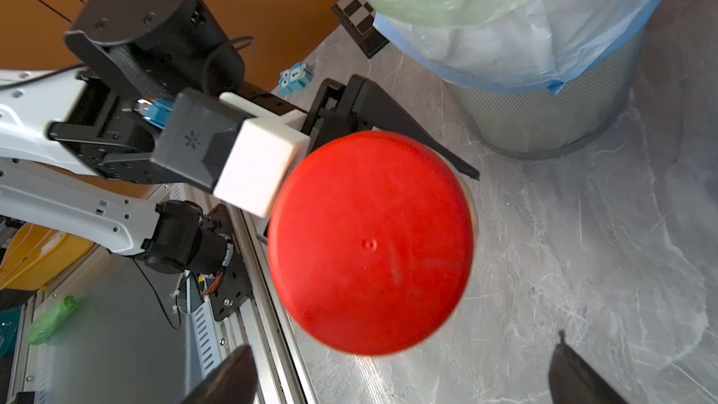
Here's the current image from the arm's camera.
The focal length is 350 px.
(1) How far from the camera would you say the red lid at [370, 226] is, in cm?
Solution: I'd say 10.3 cm.
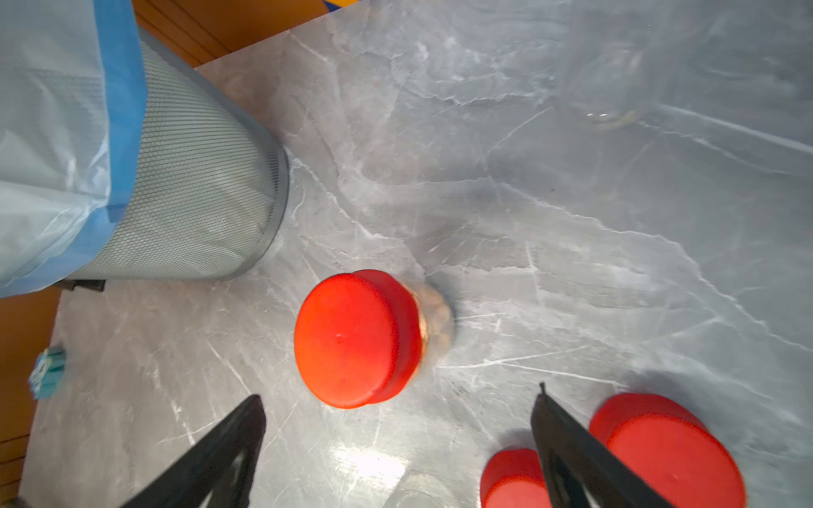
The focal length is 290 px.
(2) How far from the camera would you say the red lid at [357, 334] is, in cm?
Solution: I'd say 14.6 cm.
